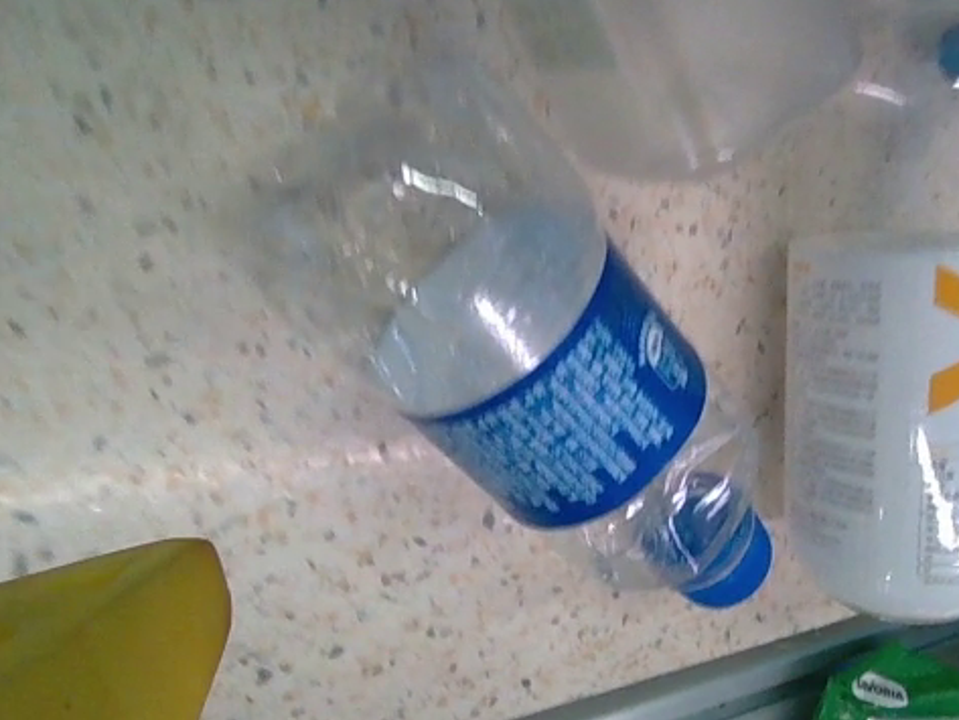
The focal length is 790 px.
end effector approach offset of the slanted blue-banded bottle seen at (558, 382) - 50 mm
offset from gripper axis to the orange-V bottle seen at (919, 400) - 77 mm right; 38 mm down
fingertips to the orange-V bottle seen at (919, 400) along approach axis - 96 mm
